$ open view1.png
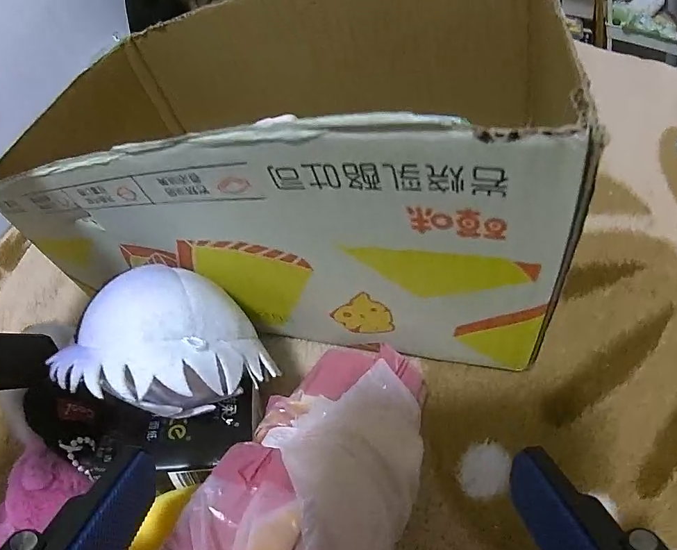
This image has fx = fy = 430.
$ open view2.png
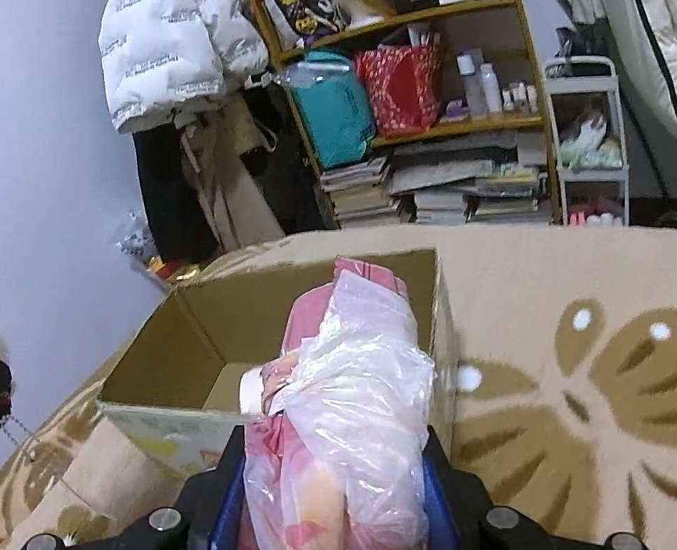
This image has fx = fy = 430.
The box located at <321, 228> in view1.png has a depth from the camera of 11.6 centimeters.
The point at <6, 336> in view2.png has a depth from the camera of 96.4 centimeters.
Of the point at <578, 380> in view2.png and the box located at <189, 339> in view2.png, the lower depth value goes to the point at <578, 380> in view2.png.
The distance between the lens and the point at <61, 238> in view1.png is 16.6 centimeters.
